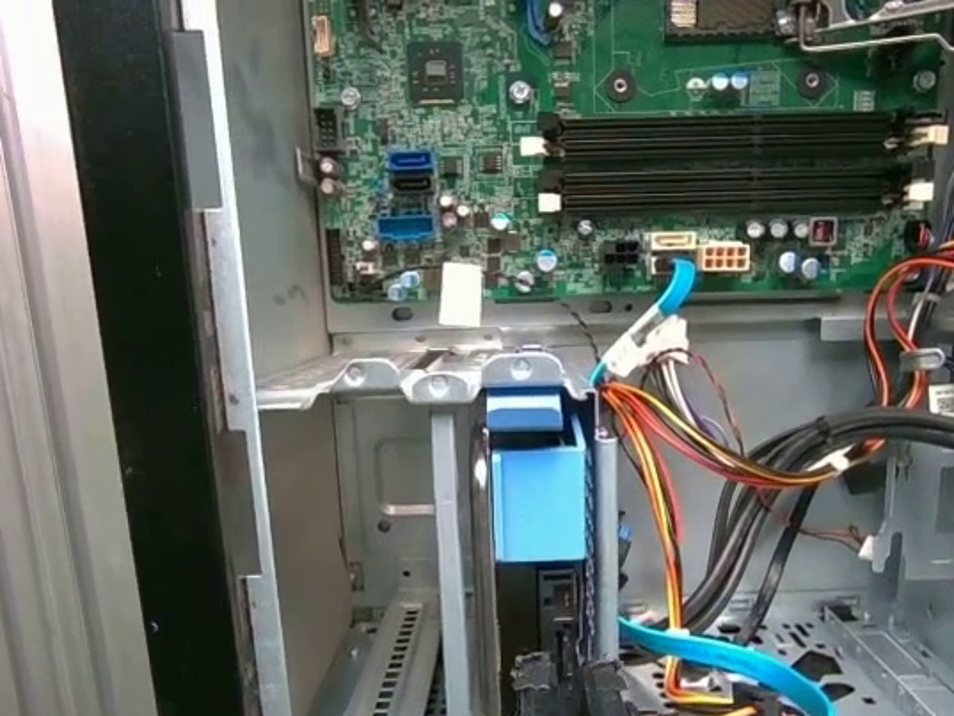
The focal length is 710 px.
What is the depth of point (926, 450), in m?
0.259
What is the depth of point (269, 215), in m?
0.230
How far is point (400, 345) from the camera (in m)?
0.303
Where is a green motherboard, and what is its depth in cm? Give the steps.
Location: (580, 143)
Edge pixels: (318, 151), (928, 151)
Apparent span = 928 - 318 = 610 px
Real span ≈ 23.7 cm
Distance from the camera = focal length * real span / apparent span = 710 * 23.7 / 610 = 27.6 cm
